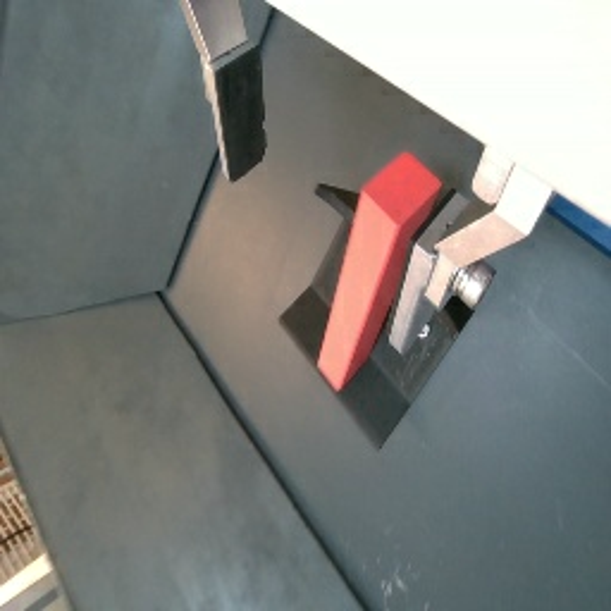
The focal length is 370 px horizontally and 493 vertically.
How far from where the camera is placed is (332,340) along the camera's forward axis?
279 mm

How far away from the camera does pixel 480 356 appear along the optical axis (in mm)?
286

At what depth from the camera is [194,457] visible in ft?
1.308

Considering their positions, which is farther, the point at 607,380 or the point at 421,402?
the point at 421,402

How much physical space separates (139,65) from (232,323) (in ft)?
0.699

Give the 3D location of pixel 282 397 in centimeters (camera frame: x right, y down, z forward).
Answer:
(-1.6, 7.2, 38.8)

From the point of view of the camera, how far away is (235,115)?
14.9cm

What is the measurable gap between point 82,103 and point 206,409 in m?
0.267

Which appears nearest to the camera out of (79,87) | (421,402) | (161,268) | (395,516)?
(421,402)

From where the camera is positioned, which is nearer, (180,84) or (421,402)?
(421,402)

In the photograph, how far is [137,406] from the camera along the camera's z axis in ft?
1.374

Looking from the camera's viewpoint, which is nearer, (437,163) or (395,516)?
(437,163)

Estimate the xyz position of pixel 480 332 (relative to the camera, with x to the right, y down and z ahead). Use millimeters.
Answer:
(140, 16, 284)

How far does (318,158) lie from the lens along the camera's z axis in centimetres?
34.2

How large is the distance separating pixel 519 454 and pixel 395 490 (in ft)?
0.342

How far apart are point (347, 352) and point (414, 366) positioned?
0.072 metres

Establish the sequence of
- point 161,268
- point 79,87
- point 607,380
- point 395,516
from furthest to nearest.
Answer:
point 161,268 → point 79,87 → point 395,516 → point 607,380

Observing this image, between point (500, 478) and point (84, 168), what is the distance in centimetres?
44.9

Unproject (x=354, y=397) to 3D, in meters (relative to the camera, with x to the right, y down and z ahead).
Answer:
(0.046, 0.058, 0.311)

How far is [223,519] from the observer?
14.83 inches

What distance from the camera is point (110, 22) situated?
13.34 inches

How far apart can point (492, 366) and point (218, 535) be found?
0.923 ft

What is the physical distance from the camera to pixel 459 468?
0.301 metres
